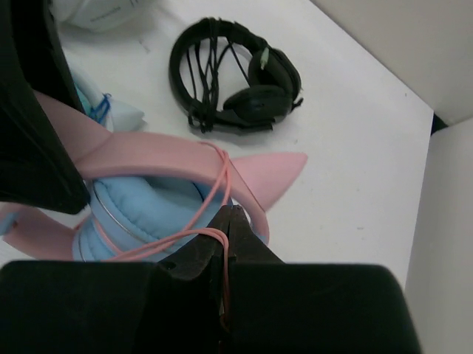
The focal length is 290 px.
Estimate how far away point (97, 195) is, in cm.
14.3
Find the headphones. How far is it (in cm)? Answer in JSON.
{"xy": [252, 110], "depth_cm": 36.7}
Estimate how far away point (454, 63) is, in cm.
54.8
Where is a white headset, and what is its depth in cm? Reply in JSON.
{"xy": [94, 15], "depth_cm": 32.3}
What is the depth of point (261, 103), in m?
0.366
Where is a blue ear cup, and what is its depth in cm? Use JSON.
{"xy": [138, 210], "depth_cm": 14.2}
